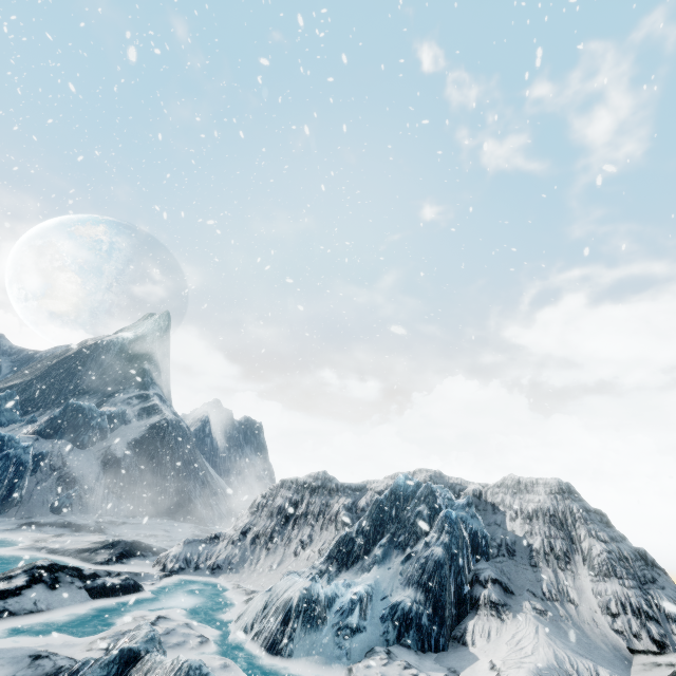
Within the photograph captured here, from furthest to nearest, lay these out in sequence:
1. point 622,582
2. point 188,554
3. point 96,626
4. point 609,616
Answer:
point 188,554 > point 622,582 > point 609,616 > point 96,626

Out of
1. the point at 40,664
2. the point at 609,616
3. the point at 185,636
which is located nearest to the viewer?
the point at 40,664

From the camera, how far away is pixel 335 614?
10.1 metres

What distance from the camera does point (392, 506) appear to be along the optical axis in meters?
15.7

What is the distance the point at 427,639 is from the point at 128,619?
858 centimetres

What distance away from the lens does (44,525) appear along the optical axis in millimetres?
21422

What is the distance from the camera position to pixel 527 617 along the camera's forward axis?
10.3 m

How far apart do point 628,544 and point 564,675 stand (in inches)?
303

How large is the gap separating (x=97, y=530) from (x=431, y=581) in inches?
882

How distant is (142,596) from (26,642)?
456cm

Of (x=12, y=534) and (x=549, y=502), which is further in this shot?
(x=12, y=534)

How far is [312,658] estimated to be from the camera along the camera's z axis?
848 centimetres

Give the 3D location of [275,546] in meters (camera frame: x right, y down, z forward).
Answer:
(-3.18, 10.56, 17.11)

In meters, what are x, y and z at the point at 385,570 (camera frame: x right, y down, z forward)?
(1.72, 8.54, 12.40)

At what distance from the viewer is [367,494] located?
19656mm

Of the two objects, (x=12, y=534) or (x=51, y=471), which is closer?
(x=12, y=534)

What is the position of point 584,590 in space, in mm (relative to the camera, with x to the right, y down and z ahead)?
(8255, 8467, 11312)

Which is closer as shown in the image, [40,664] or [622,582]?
[40,664]

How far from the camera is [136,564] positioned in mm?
15805

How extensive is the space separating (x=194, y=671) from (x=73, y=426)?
3886 centimetres

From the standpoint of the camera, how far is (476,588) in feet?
37.2

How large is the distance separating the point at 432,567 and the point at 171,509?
3059 cm

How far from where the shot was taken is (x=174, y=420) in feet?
136
